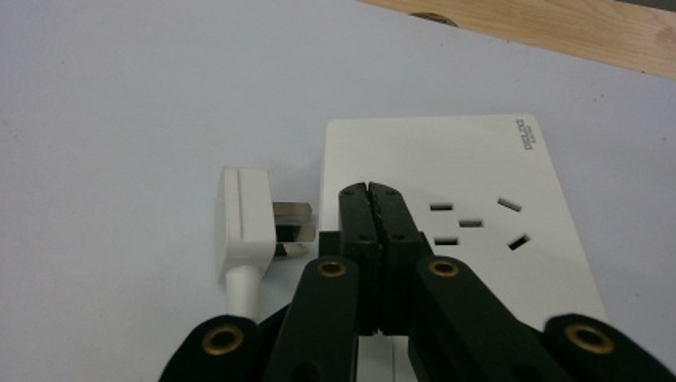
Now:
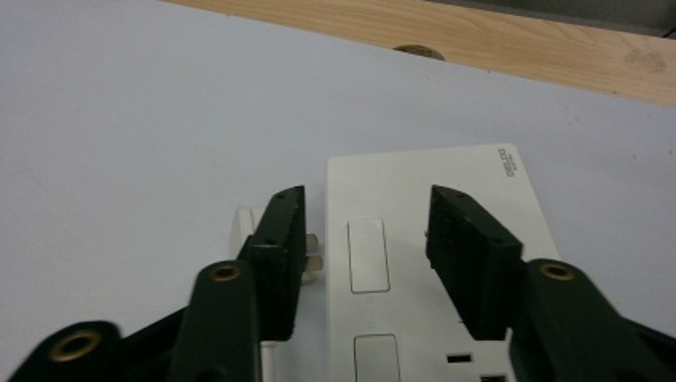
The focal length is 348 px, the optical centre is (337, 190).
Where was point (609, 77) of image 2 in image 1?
[638, 55]
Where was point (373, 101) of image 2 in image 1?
[381, 67]
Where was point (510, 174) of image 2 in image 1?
[528, 147]
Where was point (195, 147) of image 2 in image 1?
[185, 107]
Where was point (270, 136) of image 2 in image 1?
[266, 98]
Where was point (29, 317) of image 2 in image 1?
out of view
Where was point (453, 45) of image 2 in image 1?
[469, 15]
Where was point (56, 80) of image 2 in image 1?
[40, 30]
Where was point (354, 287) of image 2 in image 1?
hidden
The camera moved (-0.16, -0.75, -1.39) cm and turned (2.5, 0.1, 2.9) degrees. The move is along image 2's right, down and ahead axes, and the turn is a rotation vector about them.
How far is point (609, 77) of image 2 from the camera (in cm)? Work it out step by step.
In image 1: (638, 55)
Lens distortion: small
Corrected for the turn = (638, 55) rotated by (-2.5, -0.1, -2.9) degrees = (625, 58)
Parallax in y = 58 - 77 = -19 px
Pixels from centre = 58 - 190 = -132 px
Depth = (focal length * move down - pixels from centre * move ahead) / parallax = (348 * (-0.75) - (-132) * (-1.39)) / (-19) = (-261 - 183.48) / (-19) = -444.48 / (-19) = 23.4 cm
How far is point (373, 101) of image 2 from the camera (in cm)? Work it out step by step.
In image 1: (381, 67)
Lens distortion: small
Corrected for the turn = (381, 67) rotated by (-2.5, -0.1, -2.9) degrees = (374, 82)
Parallax in y = 82 - 101 = -19 px
Pixels from centre = 82 - 190 = -108 px
Depth = (focal length * move down - pixels from centre * move ahead) / parallax = (348 * (-0.75) - (-108) * (-1.39)) / (-19) = (-261 - 150.12) / (-19) = -411.12 / (-19) = 21.6 cm
